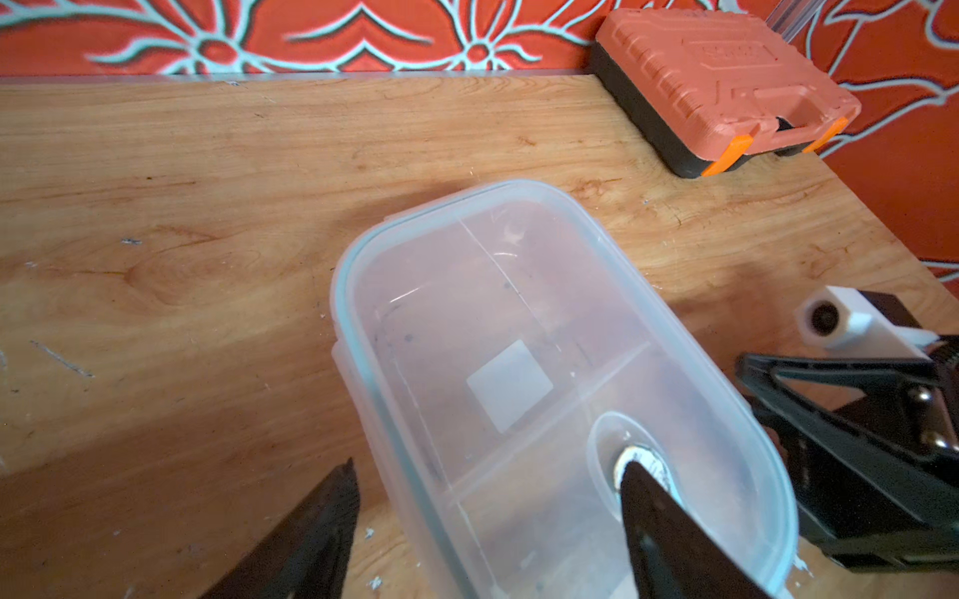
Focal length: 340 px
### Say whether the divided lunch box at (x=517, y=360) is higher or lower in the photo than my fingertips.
Higher

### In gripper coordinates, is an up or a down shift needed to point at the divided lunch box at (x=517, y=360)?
Down

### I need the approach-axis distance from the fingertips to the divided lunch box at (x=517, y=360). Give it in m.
0.104m

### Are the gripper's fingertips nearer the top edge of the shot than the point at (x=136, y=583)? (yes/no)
Yes

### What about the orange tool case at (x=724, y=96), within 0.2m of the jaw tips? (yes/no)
No

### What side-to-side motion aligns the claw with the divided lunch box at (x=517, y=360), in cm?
2.0cm to the right

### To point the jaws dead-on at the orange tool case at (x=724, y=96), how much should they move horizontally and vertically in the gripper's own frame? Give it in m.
0.224m to the right and 0.097m up

